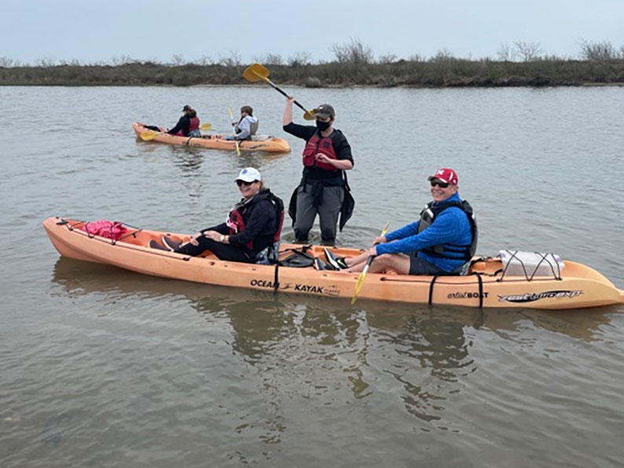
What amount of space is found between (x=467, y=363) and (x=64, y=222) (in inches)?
203

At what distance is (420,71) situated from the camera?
3905 centimetres

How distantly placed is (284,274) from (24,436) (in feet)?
10.2

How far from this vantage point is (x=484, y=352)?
17.9 feet

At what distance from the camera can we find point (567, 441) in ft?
13.7

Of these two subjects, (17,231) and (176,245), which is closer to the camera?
(176,245)

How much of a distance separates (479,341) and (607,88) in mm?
34959

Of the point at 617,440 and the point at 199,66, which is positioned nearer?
the point at 617,440

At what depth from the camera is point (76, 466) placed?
12.6 ft

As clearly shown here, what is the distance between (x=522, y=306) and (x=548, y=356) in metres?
0.97

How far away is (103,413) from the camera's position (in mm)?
4406

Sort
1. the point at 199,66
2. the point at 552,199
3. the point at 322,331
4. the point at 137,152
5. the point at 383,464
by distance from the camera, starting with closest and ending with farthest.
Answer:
the point at 383,464 < the point at 322,331 < the point at 552,199 < the point at 137,152 < the point at 199,66

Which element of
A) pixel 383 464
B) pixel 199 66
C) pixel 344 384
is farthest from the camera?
pixel 199 66

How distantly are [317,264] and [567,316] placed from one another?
259 centimetres

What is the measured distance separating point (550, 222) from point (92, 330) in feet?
22.2

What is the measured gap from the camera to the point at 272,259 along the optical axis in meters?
6.97

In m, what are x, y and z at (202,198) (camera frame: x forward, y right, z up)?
(11.10, -1.97, 0.64)

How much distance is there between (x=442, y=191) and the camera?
6.05 metres

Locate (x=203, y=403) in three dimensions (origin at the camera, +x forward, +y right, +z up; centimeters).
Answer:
(456, -80, -124)

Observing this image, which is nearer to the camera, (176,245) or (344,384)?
(344,384)

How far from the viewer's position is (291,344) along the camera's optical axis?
18.2 feet

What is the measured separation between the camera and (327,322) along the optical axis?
6021mm

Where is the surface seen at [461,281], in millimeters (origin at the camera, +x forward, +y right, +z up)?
(6312, 1511, -475)
